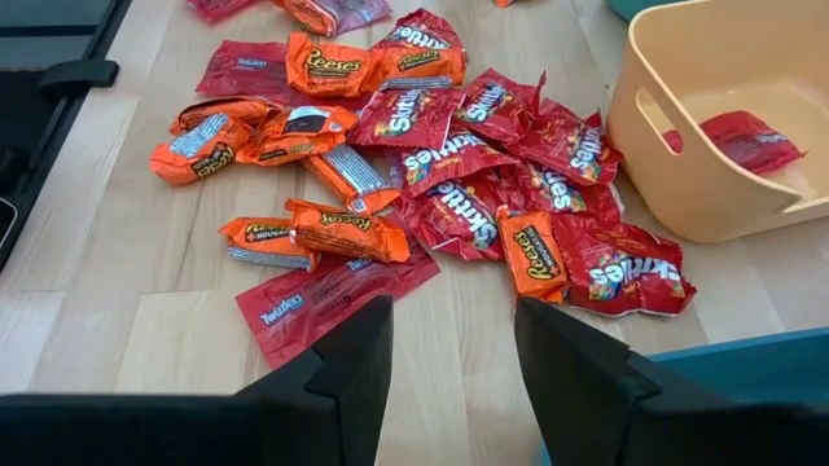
If the photo is cropped starting at the lower edge, would the reddish packet at (x=294, y=308) be removed before the orange candy packet at (x=332, y=231)?
A: yes
B: no
Answer:
A: yes
Would the part of the orange bin at (x=723, y=56) survive a crop that discards the left half of the image?
A: yes
B: no
Answer:
A: yes
Which half, top or bottom, does the orange bin at (x=723, y=56) occupy after the frame is given a three-quarter turn anticlockwise?
A: bottom
B: top
Answer:
A: bottom
